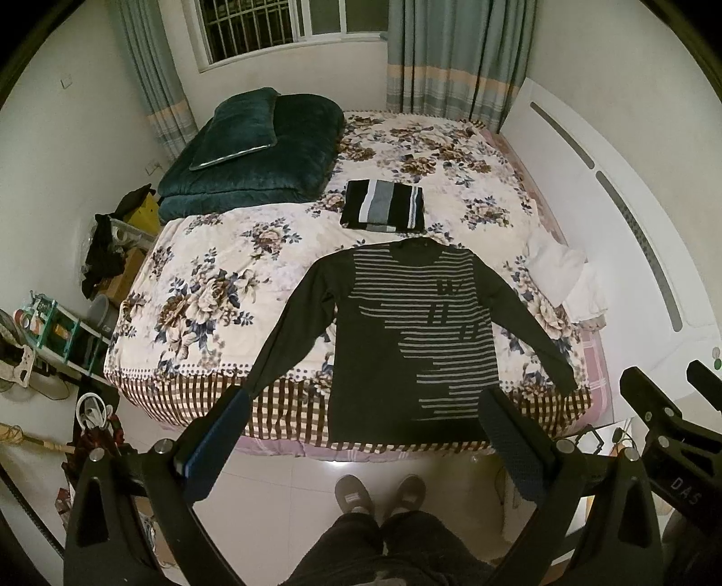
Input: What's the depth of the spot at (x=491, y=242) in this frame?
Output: About 928 mm
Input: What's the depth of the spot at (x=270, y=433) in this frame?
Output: About 660 mm
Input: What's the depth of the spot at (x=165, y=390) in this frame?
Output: About 691 mm
